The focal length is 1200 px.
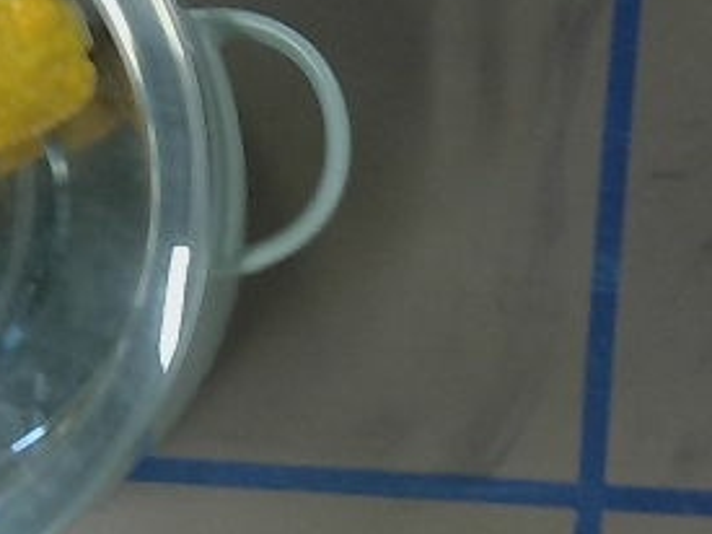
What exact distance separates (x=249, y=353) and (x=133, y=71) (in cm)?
14.8

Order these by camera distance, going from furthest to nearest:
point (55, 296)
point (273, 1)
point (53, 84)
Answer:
point (273, 1) → point (55, 296) → point (53, 84)

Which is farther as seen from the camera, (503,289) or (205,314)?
(503,289)

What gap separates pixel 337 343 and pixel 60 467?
0.495 feet

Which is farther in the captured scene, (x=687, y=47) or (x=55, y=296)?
(x=687, y=47)

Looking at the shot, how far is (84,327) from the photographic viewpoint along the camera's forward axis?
15.02 inches

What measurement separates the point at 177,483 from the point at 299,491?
45 millimetres

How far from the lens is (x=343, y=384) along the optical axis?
17.30 inches

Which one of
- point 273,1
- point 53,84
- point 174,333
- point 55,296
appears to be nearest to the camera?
point 174,333

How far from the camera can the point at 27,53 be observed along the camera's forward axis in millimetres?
343

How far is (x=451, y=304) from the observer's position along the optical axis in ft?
1.448

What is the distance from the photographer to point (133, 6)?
1.018 ft

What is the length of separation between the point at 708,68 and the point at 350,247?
14.2 centimetres

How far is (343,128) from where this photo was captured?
1.043 feet

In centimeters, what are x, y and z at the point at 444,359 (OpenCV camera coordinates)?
(3.2, 3.4, 44.1)

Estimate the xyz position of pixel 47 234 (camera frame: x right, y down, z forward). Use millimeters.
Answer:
(-102, -11, 390)

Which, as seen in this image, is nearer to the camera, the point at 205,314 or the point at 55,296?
the point at 205,314

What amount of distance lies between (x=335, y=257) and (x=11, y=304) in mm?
119

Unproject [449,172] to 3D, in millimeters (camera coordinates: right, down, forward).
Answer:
(33, -34, 441)

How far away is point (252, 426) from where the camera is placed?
1.437 feet

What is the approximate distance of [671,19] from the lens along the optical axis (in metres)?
0.444

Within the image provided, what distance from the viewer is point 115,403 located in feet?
1.017

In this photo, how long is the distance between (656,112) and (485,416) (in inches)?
4.91
